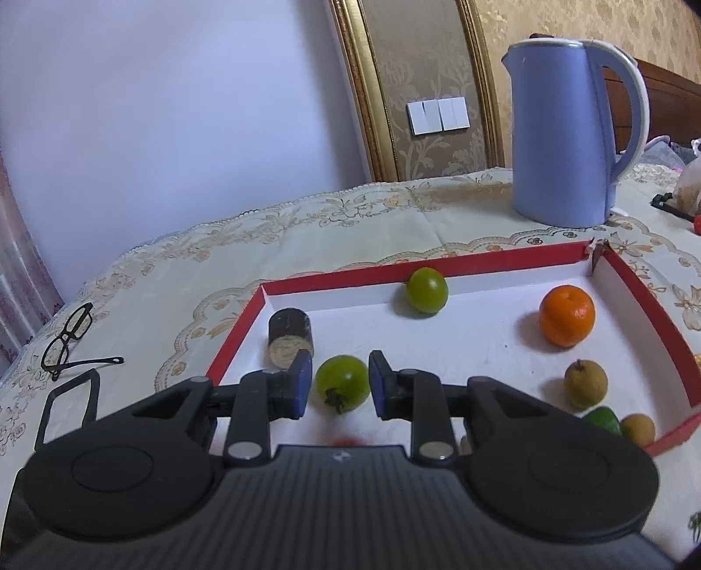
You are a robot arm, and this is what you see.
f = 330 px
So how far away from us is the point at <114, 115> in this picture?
Roughly 70.3 centimeters.
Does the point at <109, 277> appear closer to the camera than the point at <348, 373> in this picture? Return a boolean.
False
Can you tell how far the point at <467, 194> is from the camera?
Roughly 47.4 centimeters.
